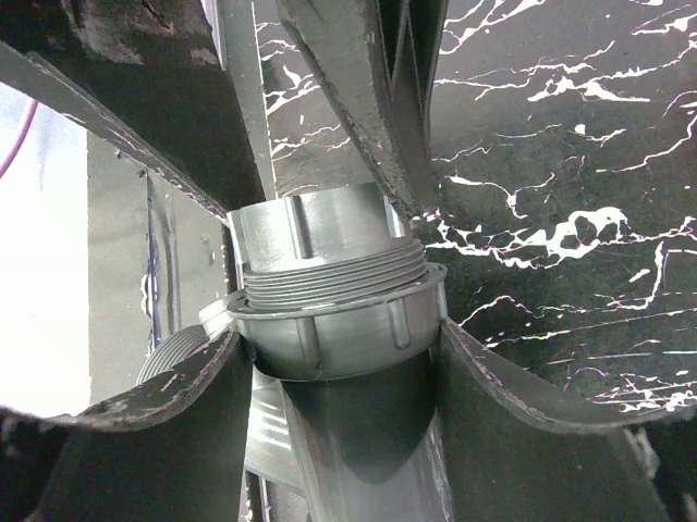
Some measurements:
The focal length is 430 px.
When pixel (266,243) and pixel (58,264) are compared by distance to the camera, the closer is pixel (266,243).
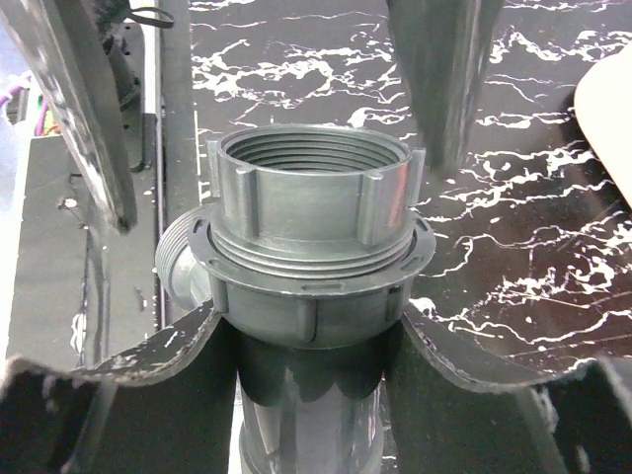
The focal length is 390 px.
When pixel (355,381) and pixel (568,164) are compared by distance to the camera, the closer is pixel (355,381).
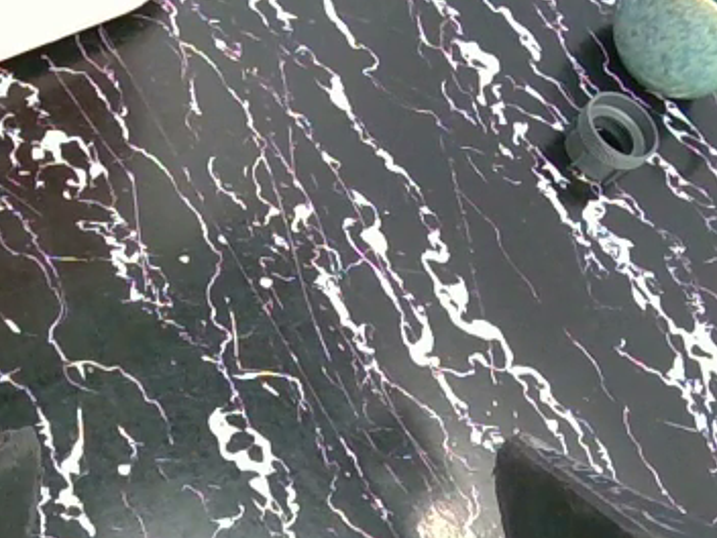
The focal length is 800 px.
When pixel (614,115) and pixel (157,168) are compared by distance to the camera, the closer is pixel (157,168).
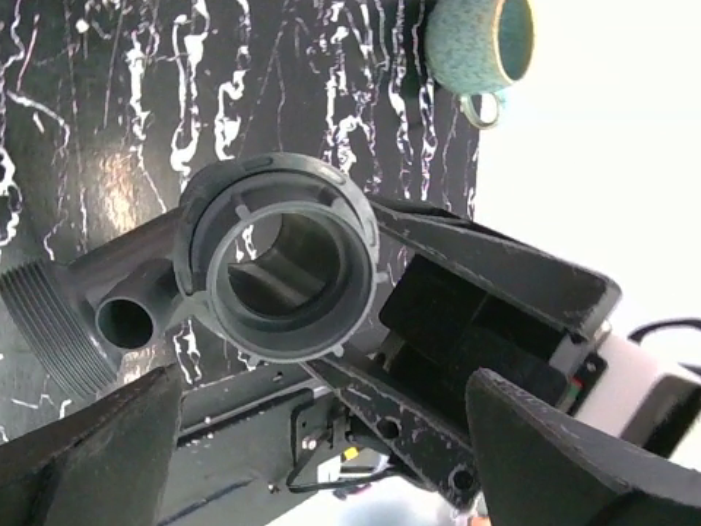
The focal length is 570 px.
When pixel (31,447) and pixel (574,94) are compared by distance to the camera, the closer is pixel (31,447).
